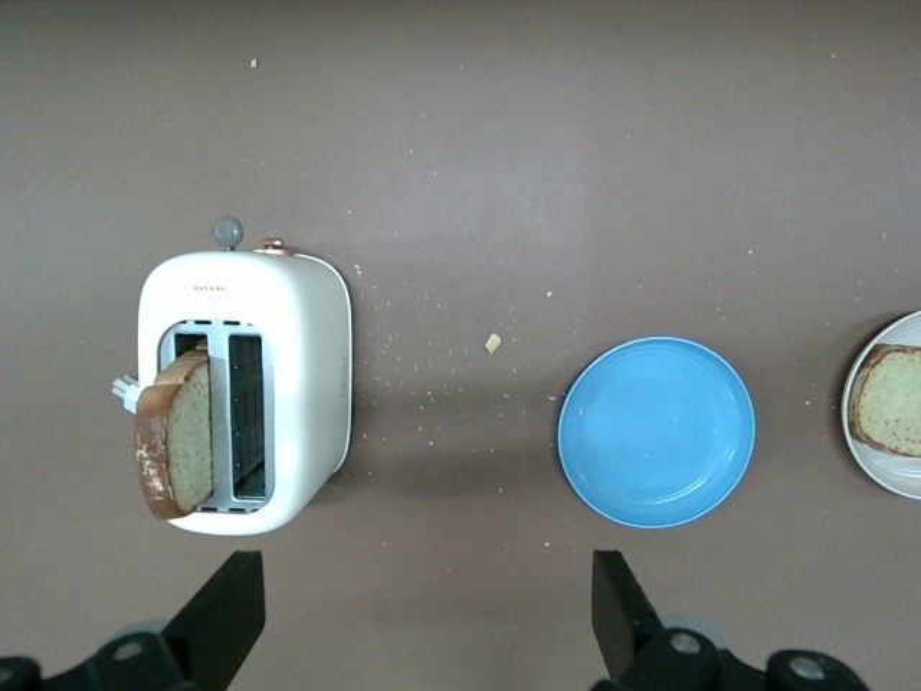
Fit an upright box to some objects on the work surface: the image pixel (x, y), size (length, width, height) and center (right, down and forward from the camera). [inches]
1. blue plate: [655, 432], [7.7, 7.5, 0.7], [7.9, 3.6, 22.4] in

